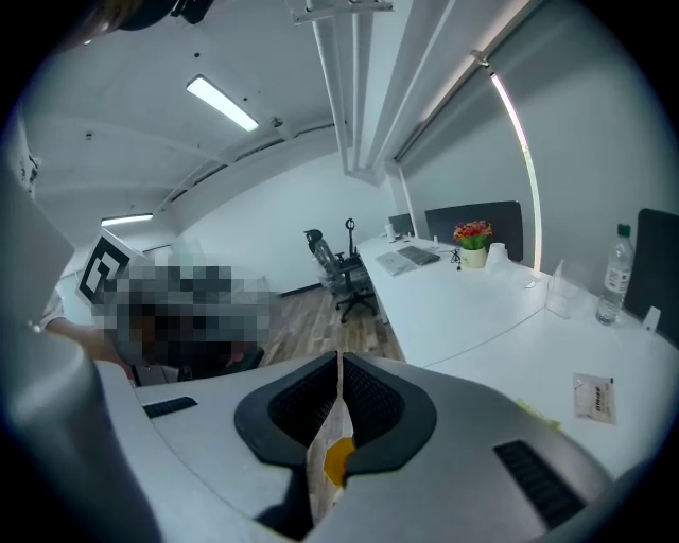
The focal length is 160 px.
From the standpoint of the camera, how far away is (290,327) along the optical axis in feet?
7.116

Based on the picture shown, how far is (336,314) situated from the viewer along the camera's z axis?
213.6 centimetres

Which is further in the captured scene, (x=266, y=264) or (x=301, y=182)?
(x=266, y=264)

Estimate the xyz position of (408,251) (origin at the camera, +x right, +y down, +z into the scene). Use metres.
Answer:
(0.475, -0.150, 1.047)

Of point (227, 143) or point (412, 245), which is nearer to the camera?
point (412, 245)

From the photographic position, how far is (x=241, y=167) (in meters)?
2.720

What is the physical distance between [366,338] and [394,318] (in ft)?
3.734

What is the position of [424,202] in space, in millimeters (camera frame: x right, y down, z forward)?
(982, -828, 1638)

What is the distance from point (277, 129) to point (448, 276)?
3.799m

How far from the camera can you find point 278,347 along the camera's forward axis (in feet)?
5.821

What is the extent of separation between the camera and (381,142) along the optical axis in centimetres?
168.6

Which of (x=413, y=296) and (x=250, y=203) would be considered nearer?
(x=413, y=296)

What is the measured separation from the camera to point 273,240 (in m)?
3.105

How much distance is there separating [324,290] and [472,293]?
2.850m

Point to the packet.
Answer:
[596,395]

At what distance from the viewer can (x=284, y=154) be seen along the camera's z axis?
2661 mm

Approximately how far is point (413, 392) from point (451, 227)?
3.487ft

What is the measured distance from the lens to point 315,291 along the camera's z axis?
3288 mm
